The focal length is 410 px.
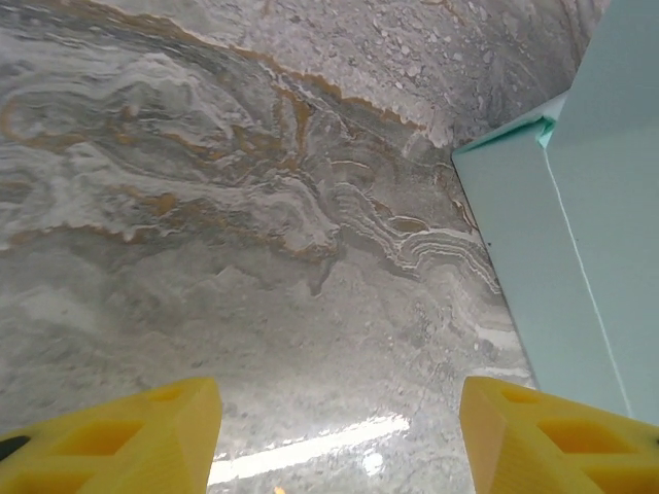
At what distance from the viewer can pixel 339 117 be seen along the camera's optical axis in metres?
0.132

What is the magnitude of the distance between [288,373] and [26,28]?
11.3 cm

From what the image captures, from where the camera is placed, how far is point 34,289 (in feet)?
0.318

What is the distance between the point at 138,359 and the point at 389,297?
8.0 centimetres

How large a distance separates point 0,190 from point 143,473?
0.251ft

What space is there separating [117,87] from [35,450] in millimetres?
85

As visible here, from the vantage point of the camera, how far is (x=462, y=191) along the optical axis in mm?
156

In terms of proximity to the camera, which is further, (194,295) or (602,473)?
(194,295)

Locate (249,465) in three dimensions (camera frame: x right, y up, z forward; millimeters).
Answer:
(-25, -65, 120)

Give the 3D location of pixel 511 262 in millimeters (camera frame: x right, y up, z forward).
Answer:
(66, -6, 150)

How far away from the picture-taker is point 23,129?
0.096 m

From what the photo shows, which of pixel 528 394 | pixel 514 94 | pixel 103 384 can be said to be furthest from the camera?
pixel 514 94

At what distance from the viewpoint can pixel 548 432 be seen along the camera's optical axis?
2.71 inches

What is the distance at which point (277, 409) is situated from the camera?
0.124 metres

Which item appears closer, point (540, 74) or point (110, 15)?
point (110, 15)

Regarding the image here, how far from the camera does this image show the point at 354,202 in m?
0.135

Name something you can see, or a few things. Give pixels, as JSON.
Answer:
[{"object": "pale cyan paper box", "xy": [577, 257]}]

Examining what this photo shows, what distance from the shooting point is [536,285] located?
14.1 centimetres
